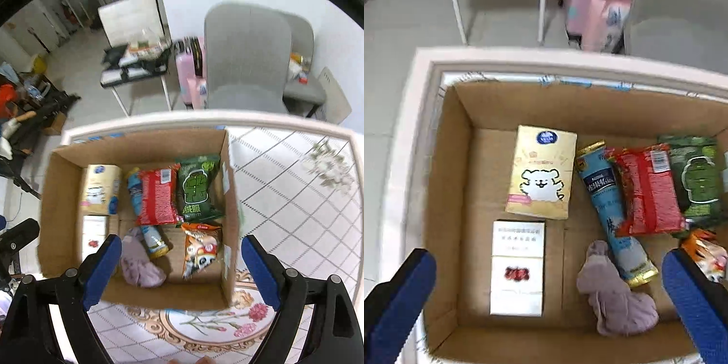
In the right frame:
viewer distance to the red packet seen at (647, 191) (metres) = 0.311
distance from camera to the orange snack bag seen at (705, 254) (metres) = 0.286
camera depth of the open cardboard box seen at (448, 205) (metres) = 0.292
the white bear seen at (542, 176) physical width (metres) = 0.044
